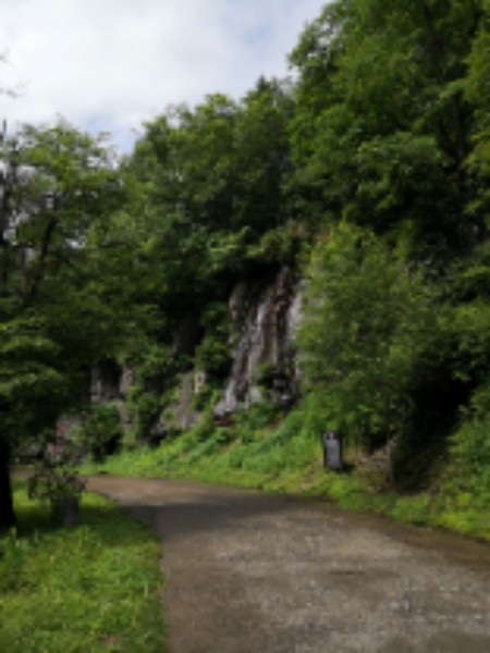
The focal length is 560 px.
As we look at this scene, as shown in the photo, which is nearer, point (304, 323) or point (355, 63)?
point (304, 323)

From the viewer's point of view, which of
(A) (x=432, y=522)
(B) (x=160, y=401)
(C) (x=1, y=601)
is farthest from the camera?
(B) (x=160, y=401)

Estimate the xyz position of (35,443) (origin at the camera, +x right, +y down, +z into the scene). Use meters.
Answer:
(-4.29, 2.40, 11.42)

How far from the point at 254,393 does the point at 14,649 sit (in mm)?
19353

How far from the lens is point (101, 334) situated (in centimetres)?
1281

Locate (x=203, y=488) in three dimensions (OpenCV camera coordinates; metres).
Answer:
(-1.36, 5.25, 18.11)

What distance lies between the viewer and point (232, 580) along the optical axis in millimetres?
7219

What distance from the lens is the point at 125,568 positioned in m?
7.54

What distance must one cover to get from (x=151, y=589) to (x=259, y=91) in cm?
3332

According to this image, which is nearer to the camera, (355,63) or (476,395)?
(476,395)

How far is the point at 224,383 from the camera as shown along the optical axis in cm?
2664

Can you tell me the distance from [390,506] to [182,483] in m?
9.87

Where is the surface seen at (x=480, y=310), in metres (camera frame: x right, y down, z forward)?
(5.44, -0.36, 12.87)

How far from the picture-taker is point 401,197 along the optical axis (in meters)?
18.1

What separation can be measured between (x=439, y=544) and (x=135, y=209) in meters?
11.2

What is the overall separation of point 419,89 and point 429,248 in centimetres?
558

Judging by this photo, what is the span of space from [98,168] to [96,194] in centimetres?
61

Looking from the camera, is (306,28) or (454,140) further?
(306,28)

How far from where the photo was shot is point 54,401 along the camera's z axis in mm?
10711

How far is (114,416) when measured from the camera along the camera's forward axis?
3139 cm

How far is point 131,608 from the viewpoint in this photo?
6043mm

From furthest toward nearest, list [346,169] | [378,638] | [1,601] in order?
[346,169] > [1,601] > [378,638]

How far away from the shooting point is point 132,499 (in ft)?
52.8
